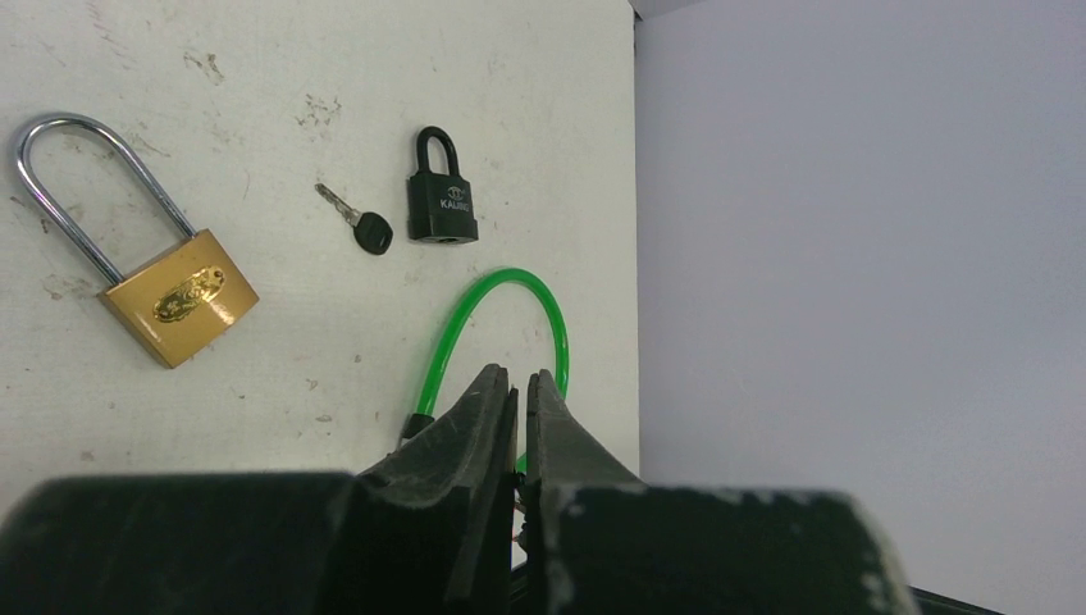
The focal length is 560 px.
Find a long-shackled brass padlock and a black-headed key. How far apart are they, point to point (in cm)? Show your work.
Long-shackled brass padlock: at (179, 292), depth ≈ 26.1 cm
Black-headed key: at (363, 227), depth ≈ 37.1 cm
Gap in the image plane ≈ 7.1 cm
Depth gap = 37.1 − 26.1 = 11.0 cm
Distance = √(gap in the image plane² + depth gap²) = √(7.1² + 11.0²) = 13.1 cm
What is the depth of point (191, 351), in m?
0.266
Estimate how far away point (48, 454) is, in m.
0.231
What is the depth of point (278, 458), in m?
0.318
